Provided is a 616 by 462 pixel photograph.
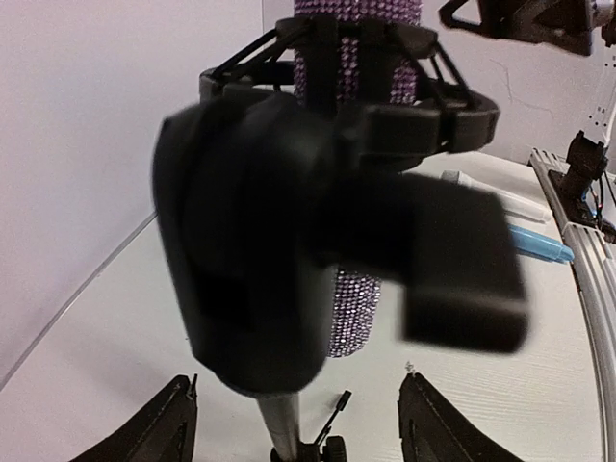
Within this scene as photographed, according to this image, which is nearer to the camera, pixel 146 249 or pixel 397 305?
pixel 397 305

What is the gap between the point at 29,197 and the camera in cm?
31.5

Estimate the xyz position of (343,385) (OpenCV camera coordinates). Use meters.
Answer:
(0.045, 0.165, 0.308)

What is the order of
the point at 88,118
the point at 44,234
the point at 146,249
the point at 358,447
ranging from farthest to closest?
the point at 146,249 > the point at 88,118 > the point at 44,234 > the point at 358,447

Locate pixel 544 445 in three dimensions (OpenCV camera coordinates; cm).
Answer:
(26.0, 23.3, 22.4)

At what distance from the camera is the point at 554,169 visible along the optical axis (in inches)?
25.26

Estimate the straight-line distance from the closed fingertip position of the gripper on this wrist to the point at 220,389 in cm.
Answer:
25.6

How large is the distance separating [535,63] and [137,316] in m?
0.938

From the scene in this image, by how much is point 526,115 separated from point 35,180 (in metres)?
0.987

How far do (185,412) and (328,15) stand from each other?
118 millimetres

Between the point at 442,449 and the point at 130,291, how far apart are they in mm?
434

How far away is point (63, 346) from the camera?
1.068 feet

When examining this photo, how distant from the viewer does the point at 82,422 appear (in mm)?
257

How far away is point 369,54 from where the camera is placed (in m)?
0.076

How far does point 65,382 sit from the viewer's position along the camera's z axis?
289mm

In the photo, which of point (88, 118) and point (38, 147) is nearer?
point (38, 147)

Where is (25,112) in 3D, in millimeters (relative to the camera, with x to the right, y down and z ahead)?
(-328, -136, 281)

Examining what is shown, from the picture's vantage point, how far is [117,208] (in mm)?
477

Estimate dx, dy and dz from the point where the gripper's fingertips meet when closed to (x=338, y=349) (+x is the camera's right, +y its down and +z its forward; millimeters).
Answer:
(18, 3, 47)

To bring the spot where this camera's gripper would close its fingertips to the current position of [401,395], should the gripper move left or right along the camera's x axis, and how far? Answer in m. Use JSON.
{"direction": "right", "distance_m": 0.033}

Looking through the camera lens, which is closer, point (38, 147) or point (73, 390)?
point (73, 390)

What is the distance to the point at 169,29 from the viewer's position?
0.468 metres

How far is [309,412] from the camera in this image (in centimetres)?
28.6

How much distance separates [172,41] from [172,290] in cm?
42.0

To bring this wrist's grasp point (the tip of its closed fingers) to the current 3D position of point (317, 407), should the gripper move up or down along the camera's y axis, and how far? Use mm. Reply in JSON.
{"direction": "down", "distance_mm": 128}

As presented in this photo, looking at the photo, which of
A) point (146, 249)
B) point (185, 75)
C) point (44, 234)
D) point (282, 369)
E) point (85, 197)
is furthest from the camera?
point (185, 75)
